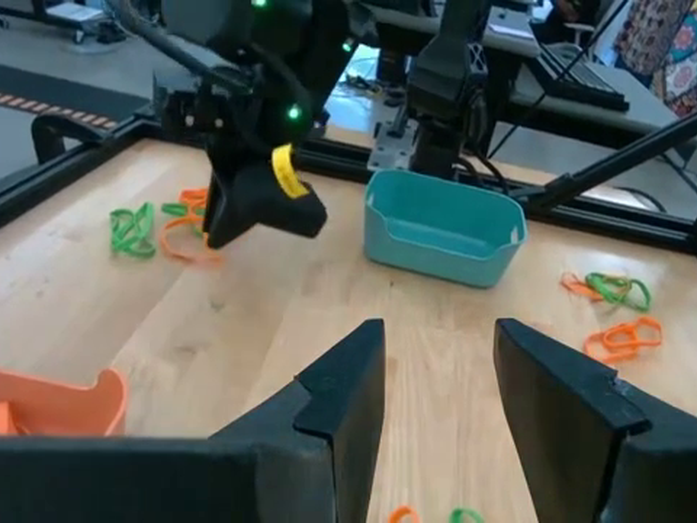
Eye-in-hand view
Does the camera see the spot at pixel (276, 488) from a shorter distance than the spot at pixel (411, 114)?
[A] Yes
[B] No
Answer: A
Does the camera see the spot at pixel (456, 22) from a shorter distance than the spot at pixel (352, 400)?
[A] No
[B] Yes
Answer: A
Does the camera see the spot at pixel (166, 118) from a shorter distance than the spot at pixel (651, 297)?
[A] No
[B] Yes
Answer: B
Work out how far the spot at pixel (456, 22) is from the spot at pixel (651, 297).
[A] 0.223 metres
[B] 0.357 metres
[C] 0.571 metres
Answer: B
The spot at pixel (524, 403) to the spot at pixel (352, 400), how far?
[A] 0.037 metres
[B] 0.072 metres
Answer: A
Say the depth of the spot at pixel (524, 403).
[A] 0.209 metres
[B] 0.133 metres
[C] 0.327 metres
[D] 0.085 metres
Answer: D
